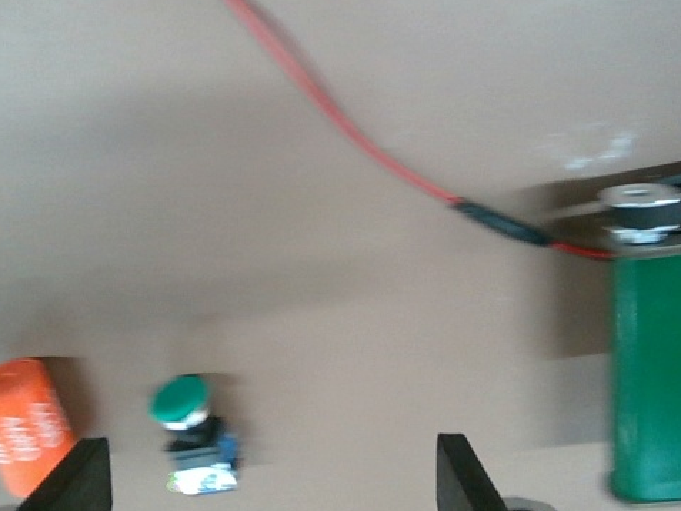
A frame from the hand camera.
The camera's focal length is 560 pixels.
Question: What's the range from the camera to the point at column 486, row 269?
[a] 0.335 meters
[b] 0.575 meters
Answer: a

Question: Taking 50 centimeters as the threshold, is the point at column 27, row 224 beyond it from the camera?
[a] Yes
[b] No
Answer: b

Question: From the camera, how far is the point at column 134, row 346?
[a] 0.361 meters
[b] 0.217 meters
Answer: a

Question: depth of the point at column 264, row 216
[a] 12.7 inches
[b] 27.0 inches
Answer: a

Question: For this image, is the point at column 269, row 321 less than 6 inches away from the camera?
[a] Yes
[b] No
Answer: b

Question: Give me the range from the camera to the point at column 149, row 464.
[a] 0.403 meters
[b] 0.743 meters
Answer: a

